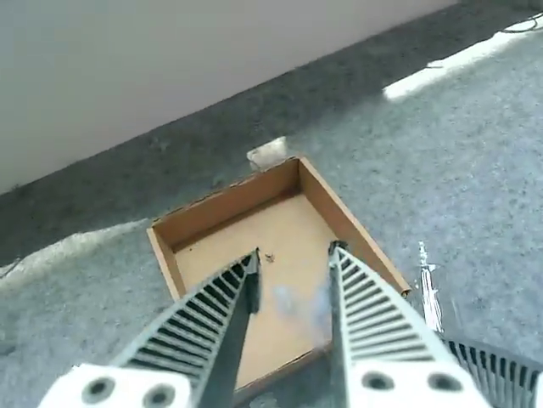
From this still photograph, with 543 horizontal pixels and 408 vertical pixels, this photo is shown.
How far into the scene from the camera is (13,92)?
347 mm

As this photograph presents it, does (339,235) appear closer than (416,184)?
Yes

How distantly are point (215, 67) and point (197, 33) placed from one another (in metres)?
0.046

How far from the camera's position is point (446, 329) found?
0.967ft

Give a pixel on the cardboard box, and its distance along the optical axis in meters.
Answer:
(280,246), 0.346 meters

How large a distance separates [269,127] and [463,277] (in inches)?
9.74

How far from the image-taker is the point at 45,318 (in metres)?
0.327

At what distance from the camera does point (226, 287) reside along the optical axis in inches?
4.57

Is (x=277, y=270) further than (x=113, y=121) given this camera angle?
No

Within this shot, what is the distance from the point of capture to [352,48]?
509mm

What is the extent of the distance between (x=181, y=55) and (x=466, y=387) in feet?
1.324

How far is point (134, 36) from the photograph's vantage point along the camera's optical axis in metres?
0.366

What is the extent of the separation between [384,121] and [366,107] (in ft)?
0.098

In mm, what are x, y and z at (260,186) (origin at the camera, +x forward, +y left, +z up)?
(354, 10, 15)

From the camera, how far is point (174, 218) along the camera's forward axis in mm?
331

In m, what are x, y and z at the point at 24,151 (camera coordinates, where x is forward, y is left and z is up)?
(0.391, 0.251, 0.052)

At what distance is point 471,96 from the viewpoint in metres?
0.437

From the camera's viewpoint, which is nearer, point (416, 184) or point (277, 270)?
point (277, 270)
